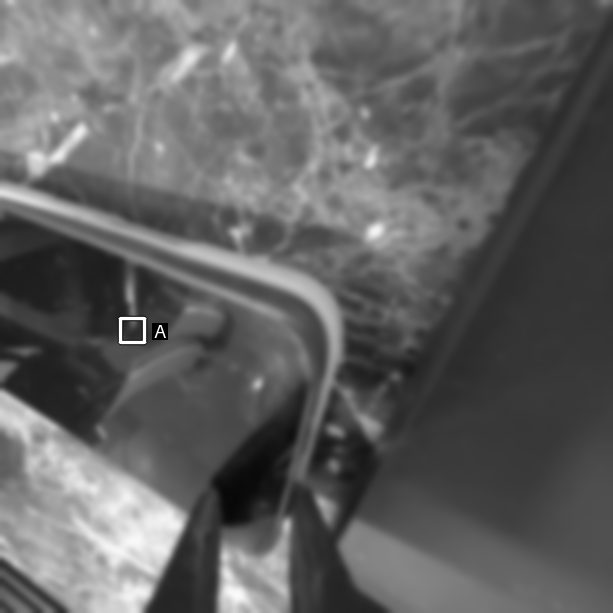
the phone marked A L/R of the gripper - left
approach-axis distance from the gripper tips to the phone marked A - 1.9 centimeters
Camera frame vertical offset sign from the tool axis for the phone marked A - up
